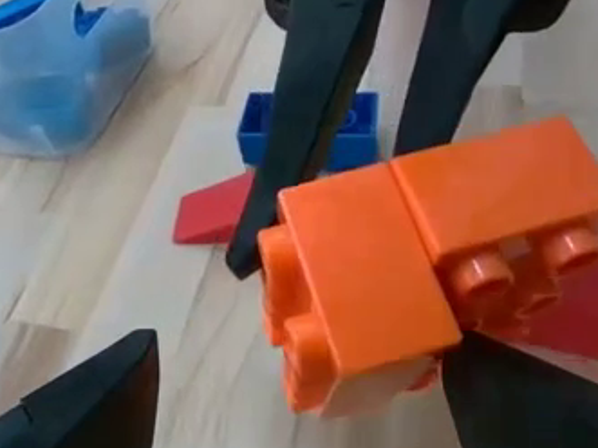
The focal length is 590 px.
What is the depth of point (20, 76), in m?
0.280
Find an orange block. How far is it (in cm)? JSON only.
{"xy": [358, 315], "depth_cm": 8.9}
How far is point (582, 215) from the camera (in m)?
0.092
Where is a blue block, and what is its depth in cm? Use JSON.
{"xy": [355, 152], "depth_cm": 27.1}
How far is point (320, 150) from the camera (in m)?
0.109
